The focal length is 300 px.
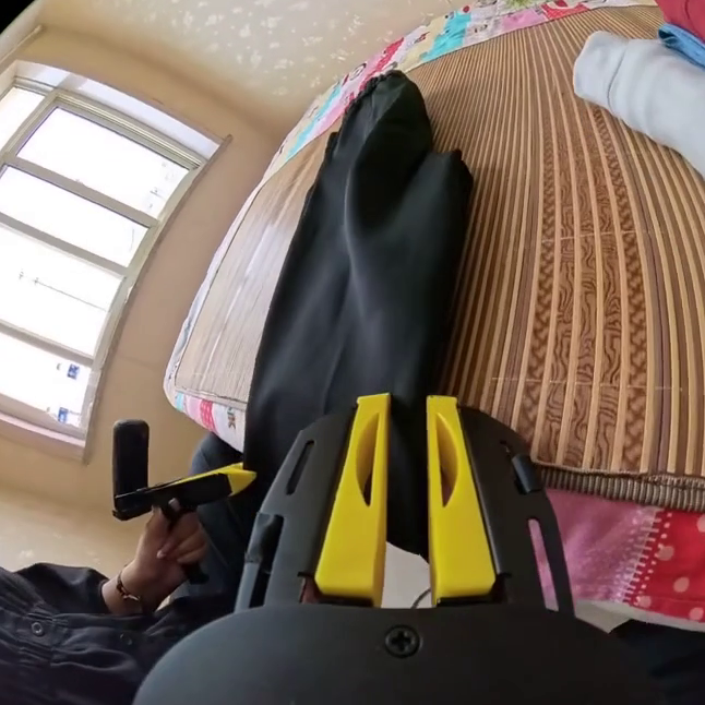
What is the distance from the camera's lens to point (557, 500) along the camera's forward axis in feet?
0.322

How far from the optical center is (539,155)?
188mm

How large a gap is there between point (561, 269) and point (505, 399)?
8.2 cm

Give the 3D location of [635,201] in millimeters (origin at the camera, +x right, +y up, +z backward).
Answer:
(157, 99, -118)

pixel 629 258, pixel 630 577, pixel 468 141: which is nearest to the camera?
pixel 630 577

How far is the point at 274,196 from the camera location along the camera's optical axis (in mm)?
815

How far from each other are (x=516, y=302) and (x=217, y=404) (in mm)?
449

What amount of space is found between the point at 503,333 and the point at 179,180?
6.829ft

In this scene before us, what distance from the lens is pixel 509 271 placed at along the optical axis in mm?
166

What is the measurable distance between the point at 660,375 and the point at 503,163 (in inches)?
8.46

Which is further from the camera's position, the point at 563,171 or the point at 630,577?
the point at 563,171

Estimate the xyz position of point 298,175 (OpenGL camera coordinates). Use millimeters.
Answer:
(-149, 454, -723)

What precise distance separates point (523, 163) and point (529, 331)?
159mm

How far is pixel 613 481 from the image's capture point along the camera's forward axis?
0.082m

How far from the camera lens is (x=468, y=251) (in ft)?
0.649

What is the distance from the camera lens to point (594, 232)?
132mm

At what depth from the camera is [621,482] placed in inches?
3.13

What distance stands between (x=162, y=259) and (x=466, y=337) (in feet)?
5.513

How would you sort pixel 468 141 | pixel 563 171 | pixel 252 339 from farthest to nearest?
1. pixel 252 339
2. pixel 468 141
3. pixel 563 171

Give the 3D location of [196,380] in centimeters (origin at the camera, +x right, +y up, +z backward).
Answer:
(-35.0, -5.1, -64.3)

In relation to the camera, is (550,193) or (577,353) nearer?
(577,353)

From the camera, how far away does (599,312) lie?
0.377 ft

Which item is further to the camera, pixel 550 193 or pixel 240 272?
pixel 240 272
